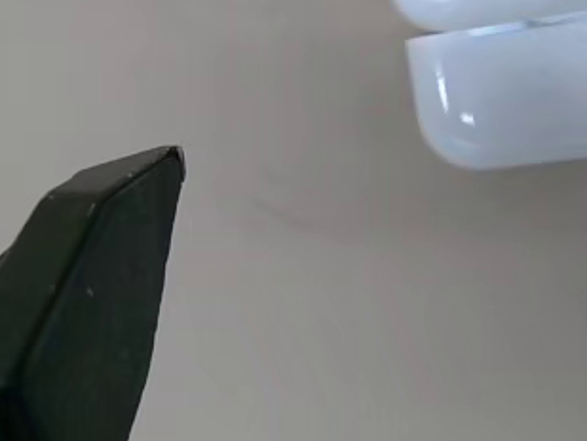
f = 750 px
<question>If I'm looking through this camera, how far away is the white case @ (529,31) (centimetres)?</question>
<answer>14.3 cm</answer>
